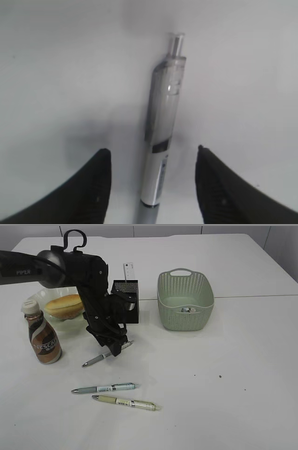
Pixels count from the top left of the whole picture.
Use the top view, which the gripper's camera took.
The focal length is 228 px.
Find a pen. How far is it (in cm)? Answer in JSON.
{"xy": [164, 126], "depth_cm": 11.9}
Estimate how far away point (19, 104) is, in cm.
12.1
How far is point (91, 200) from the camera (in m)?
0.086
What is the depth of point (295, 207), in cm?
14.2
